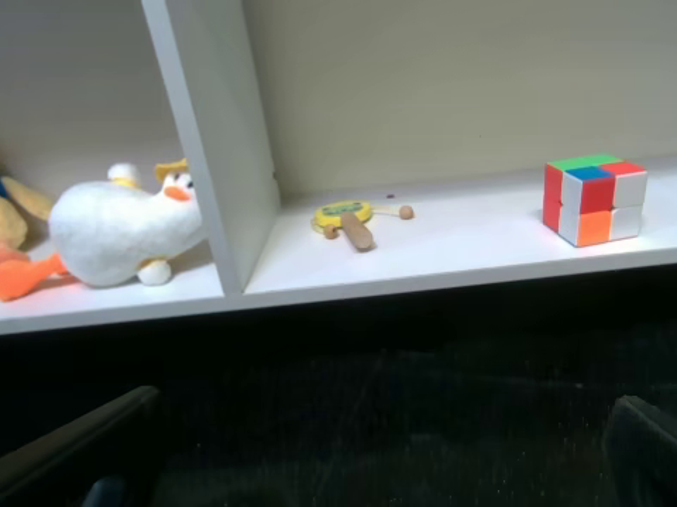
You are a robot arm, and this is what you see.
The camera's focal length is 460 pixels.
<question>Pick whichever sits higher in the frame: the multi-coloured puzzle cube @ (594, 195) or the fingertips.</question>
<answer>In the frame, the multi-coloured puzzle cube @ (594, 195) appears higher than the fingertips.</answer>
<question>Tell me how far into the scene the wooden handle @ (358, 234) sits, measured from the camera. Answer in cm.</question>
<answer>About 36.9 centimetres.</answer>
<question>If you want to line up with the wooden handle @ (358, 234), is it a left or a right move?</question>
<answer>Looks like left.</answer>
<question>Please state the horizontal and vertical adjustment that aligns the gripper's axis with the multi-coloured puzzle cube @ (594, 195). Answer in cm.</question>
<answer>Move 13.4 centimetres right and 3.5 centimetres down.</answer>
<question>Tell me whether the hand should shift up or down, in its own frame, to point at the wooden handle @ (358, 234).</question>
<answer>Go down.</answer>
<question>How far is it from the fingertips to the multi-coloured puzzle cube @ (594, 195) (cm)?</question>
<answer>The gap is 26.0 centimetres.</answer>
